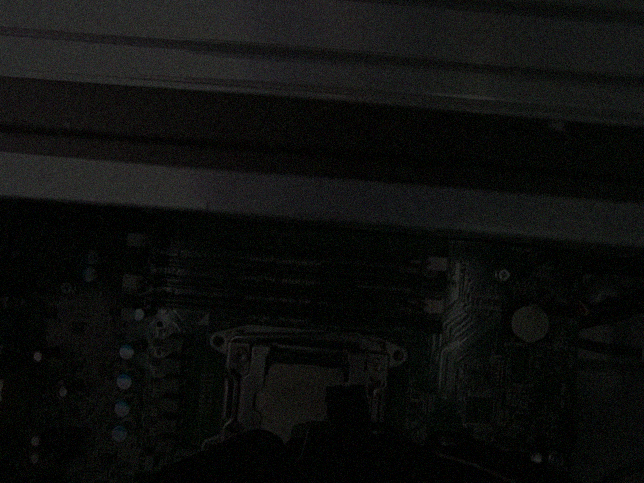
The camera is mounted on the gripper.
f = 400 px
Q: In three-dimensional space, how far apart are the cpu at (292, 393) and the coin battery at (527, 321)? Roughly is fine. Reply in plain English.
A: Best guess: 13 cm.
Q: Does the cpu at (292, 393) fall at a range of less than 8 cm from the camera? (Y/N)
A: N
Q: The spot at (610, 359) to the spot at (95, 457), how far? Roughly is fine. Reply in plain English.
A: Best guess: 29 cm.
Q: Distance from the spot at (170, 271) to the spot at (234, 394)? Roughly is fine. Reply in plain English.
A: 7 cm
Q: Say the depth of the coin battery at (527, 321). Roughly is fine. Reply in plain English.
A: That's 21 cm.
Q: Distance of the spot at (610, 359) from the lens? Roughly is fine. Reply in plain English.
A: Around 23 cm.
